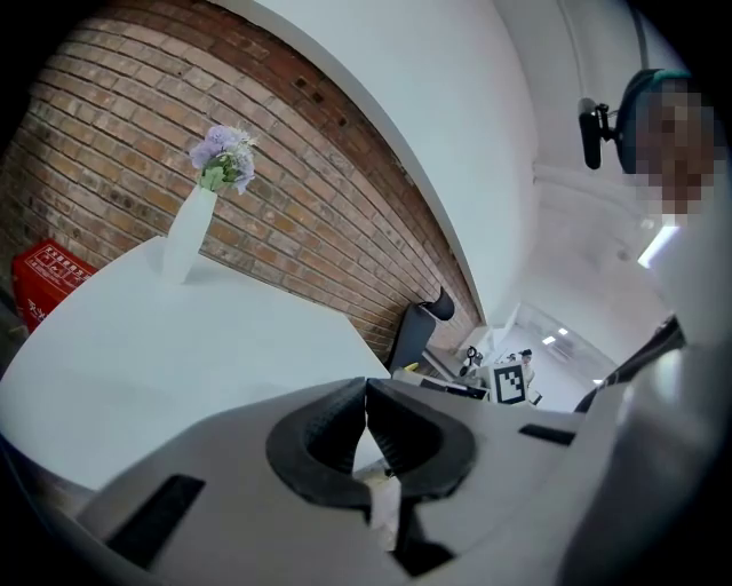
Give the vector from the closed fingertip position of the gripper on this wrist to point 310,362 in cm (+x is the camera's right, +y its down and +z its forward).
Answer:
(-14.6, 11.9, 28.9)

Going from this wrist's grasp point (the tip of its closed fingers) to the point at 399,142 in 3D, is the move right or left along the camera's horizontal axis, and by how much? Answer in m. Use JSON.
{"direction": "right", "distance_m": 0.109}

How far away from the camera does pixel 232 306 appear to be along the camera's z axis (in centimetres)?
36.9

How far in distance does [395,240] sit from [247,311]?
2.278ft

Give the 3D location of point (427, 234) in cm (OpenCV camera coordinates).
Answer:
(34.6, -33.3, 92.3)

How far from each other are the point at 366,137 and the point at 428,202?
396mm

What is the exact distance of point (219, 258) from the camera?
465 mm

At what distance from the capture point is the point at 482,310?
1856 mm

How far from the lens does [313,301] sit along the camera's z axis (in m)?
0.743

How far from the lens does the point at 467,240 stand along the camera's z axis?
92.9 centimetres

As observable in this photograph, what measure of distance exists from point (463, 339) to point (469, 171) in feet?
8.107

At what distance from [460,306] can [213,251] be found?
199.1cm

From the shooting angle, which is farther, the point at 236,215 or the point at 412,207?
the point at 412,207

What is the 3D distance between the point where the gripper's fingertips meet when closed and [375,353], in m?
1.197

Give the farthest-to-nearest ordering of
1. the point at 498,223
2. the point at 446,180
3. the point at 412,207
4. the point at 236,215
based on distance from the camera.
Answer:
the point at 498,223, the point at 412,207, the point at 446,180, the point at 236,215

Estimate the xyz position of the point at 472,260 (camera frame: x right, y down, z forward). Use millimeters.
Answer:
(743, -224, 1082)

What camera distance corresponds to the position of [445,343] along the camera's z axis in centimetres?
205.0

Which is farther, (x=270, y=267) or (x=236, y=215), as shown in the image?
(x=270, y=267)

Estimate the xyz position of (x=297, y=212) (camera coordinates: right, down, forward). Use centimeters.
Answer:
(-23.5, -27.6, 54.0)

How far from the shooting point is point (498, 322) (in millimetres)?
2332

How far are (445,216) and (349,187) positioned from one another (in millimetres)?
477

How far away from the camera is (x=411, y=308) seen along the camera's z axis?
38.63 inches

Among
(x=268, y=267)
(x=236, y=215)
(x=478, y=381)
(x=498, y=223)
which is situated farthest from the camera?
(x=498, y=223)

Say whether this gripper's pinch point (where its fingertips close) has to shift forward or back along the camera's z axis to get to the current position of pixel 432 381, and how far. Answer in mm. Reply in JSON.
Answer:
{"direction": "forward", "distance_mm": 99}

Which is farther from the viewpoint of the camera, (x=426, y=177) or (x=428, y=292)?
(x=428, y=292)

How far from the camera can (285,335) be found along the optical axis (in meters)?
0.422

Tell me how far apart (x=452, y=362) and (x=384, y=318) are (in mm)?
1138
